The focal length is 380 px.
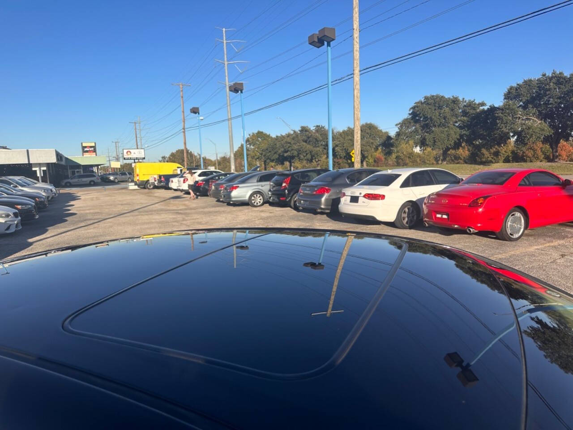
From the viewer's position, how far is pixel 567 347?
141 cm

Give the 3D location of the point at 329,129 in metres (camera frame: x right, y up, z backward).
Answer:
(2.65, 5.32, -23.34)

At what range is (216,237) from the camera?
3033 mm

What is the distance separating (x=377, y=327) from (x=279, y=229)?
2142 mm

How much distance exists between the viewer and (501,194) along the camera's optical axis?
25.0ft

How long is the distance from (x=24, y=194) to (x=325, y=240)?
1835 centimetres

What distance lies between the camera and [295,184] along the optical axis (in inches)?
583

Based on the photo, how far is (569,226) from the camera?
9102 millimetres

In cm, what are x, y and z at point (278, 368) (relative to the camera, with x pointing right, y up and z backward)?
(-2, -46, -113)

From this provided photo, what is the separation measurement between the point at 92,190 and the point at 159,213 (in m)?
26.1

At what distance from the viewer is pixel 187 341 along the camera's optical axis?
1283mm

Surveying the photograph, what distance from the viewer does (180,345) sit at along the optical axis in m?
1.26

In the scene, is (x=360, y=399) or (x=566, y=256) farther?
(x=566, y=256)

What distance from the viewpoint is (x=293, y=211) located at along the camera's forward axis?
47.1ft

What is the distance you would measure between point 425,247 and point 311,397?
190cm

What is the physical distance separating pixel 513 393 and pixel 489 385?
61 millimetres

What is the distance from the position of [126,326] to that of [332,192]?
10741mm

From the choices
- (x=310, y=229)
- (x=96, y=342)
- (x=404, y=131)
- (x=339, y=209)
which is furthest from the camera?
(x=404, y=131)

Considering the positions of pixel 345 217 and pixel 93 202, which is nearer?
pixel 345 217

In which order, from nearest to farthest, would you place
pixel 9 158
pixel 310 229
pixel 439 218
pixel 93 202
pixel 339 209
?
pixel 310 229
pixel 439 218
pixel 339 209
pixel 93 202
pixel 9 158

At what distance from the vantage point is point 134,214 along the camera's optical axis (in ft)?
50.6

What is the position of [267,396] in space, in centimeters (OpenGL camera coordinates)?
(-5, -49, -102)
